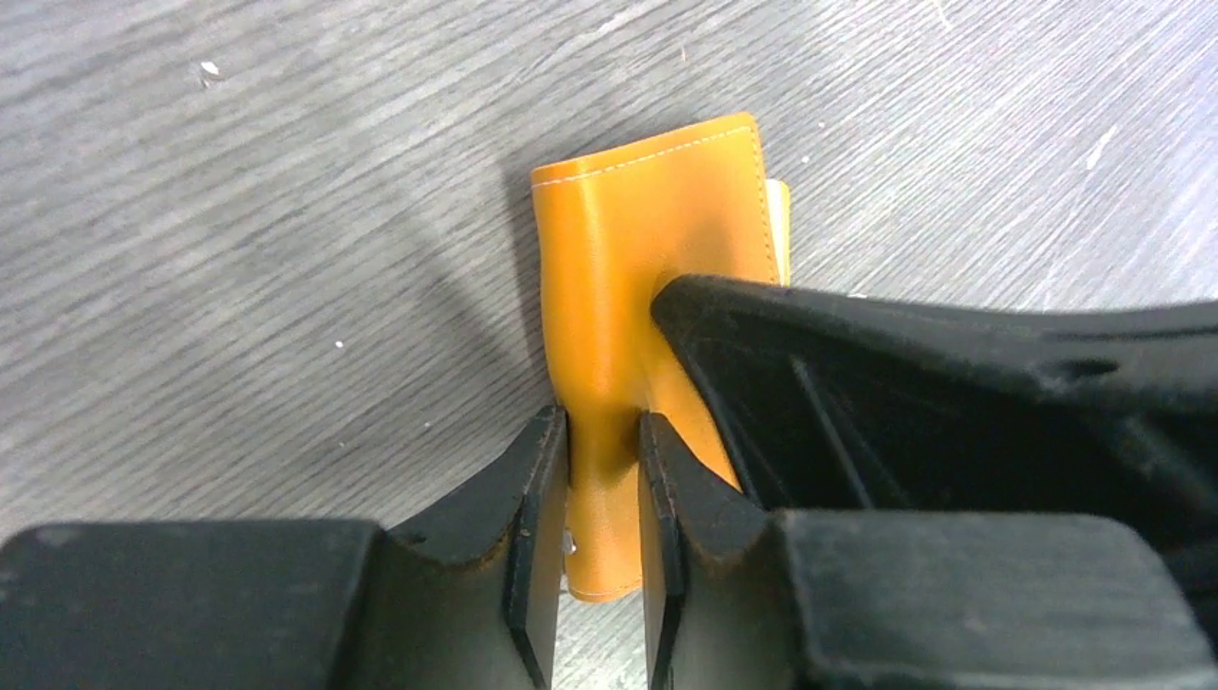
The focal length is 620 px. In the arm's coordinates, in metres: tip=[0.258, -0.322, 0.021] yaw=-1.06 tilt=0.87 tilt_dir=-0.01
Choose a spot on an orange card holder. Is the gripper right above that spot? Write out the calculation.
Orange card holder: at (647, 216)
Where the gripper would land: (595, 422)
Gap right in the image ≈ 0.007 m
Gap up in the image ≈ 0.049 m
Image right, in the arm's axes = (cos(yaw), sin(yaw)) = (cos(-1.06), sin(-1.06)) = (0.489, -0.872)
Image up, in the arm's axes = (-sin(yaw), cos(yaw)) = (0.872, 0.489)
Move = gap right × image right + gap up × image up = 0.007 × (0.489, -0.872) + 0.049 × (0.872, 0.489) = (0.046, 0.018) m
Goal = tip + move = (0.258, -0.322) + (0.046, 0.018) = (0.304, -0.304) m
Length of the move = √(0.046² + 0.018²) = 0.049 m
Lined up (within 0.02 m)? 0.049 ≥ 0.02, so no
